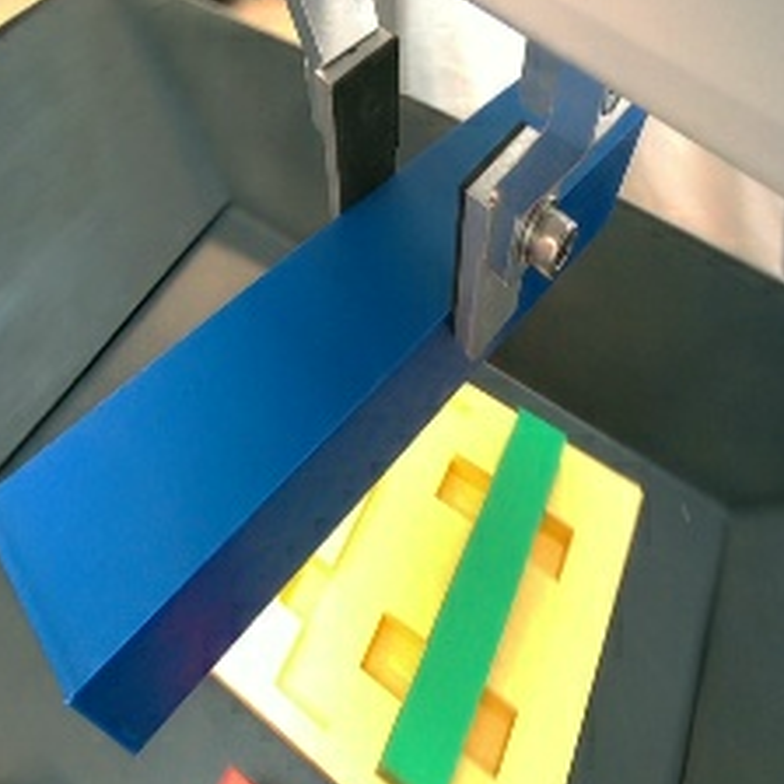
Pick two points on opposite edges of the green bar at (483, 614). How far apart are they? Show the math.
Real span ≈ 3.6 cm
Edge pixels: (445, 601), (505, 622)
Span in the image = √((505 - 445)² + (622 - 601)²) = 64 px
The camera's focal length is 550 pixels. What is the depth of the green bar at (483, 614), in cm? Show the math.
Depth = focal length × real span / span in the image = 550 × 3.6 / 64 = 30.9 cm
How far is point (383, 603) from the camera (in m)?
0.362
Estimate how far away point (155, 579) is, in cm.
10.1
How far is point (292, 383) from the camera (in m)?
0.127
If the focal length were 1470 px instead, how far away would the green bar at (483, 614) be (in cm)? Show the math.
Depth = focal length × real span / span in the image = 1470 × 3.6 / 64 = 82.7 cm
